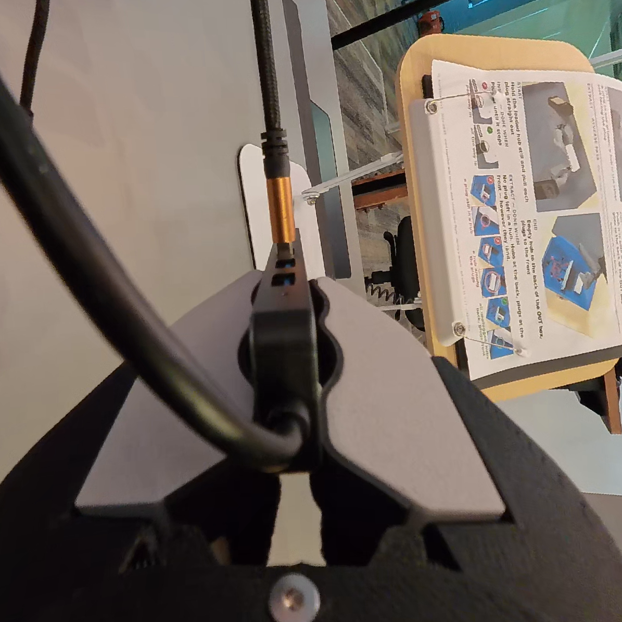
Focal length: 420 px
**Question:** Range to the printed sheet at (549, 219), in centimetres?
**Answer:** Maybe 42.5 cm.

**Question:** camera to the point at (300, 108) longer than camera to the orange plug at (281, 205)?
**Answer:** Yes

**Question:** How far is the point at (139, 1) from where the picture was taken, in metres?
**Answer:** Somewhere near 0.309 m.

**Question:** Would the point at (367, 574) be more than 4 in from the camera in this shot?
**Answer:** No

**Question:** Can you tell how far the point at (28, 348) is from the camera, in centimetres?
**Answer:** Looks like 20.7 cm.

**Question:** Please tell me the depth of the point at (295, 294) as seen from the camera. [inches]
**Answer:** Close to 3.4 in.

